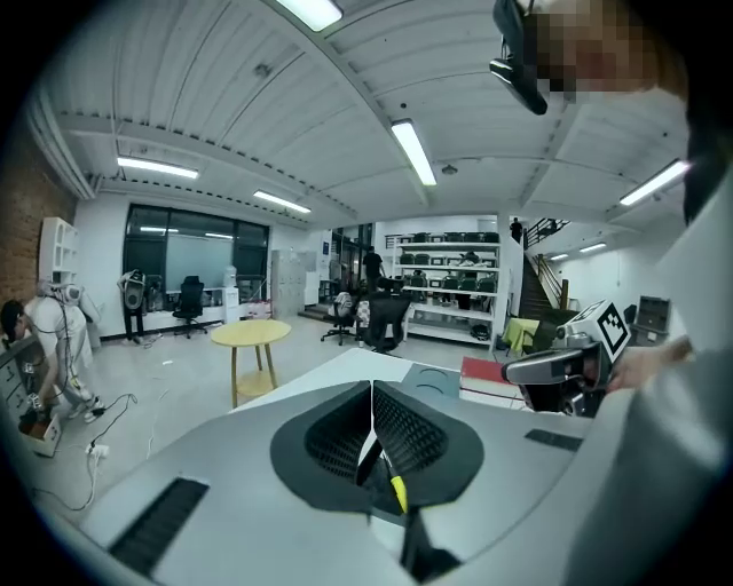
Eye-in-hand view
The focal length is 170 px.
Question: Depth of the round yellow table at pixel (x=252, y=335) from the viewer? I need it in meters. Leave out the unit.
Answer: 1.05

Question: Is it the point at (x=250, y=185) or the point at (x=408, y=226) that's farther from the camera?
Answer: point at (x=408, y=226)

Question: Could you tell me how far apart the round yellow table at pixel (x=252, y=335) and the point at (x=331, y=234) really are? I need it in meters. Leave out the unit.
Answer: 5.16

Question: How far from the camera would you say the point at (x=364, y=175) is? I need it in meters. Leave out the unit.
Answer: 2.58

